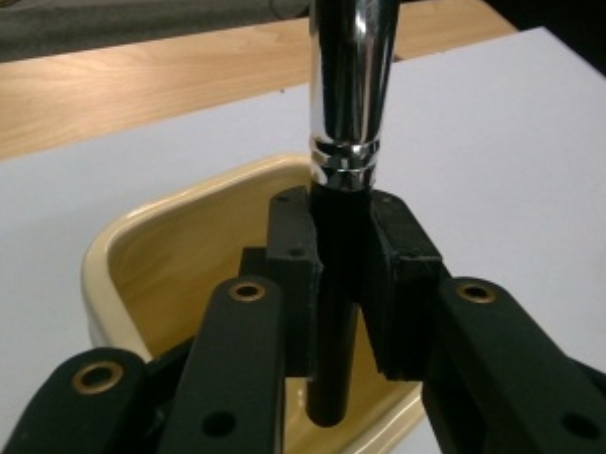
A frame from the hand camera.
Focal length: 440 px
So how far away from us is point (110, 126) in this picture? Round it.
28 centimetres from the camera.

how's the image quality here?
a bit soft and grainy

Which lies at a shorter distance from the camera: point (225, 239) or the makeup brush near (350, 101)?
The makeup brush near (350, 101) is closest.

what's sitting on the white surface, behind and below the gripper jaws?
it's a glossy cream-yellow container with rounded corners.

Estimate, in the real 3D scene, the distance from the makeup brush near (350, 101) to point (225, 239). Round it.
Close to 8 centimetres.

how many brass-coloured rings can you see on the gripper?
there are three brass-coloured rings on the gripper.

